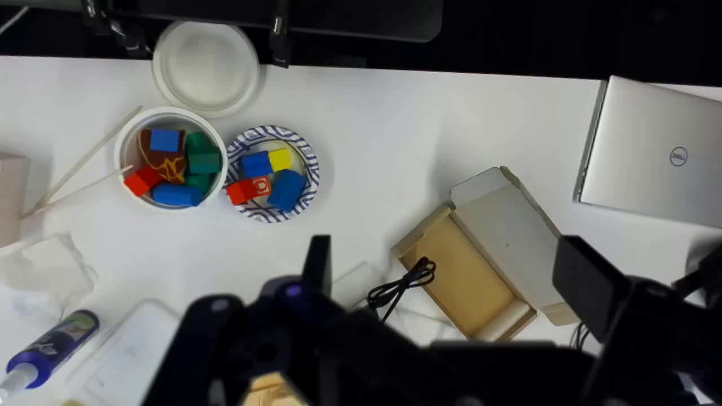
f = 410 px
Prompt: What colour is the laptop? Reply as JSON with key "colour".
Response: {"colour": "silver"}

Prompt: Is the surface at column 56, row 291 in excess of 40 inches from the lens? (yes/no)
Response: No

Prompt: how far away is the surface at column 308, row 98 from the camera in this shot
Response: Roughly 26.5 inches from the viewpoint.

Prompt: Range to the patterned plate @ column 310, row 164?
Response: Close to 25.8 inches.

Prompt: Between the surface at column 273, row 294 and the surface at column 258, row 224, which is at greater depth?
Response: Looks like the surface at column 258, row 224.

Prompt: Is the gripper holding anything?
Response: The gripper doesn't appear to be holding anything.

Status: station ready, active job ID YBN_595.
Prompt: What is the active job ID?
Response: The active job ID is YBN_595.

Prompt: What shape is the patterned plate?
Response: The patterned plate is round.

